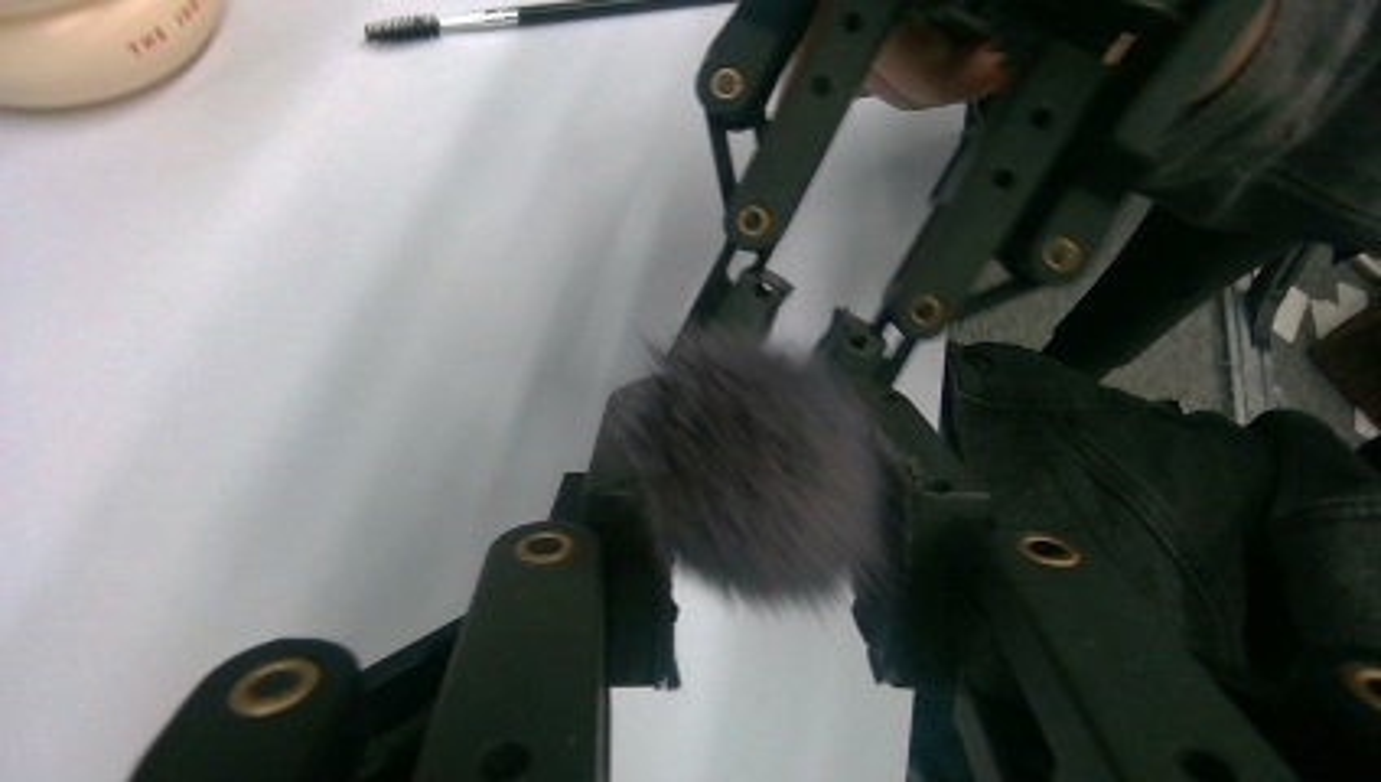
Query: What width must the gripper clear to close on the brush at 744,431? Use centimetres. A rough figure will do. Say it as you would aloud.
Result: three centimetres
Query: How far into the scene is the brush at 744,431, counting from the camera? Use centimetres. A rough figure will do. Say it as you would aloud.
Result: eight centimetres
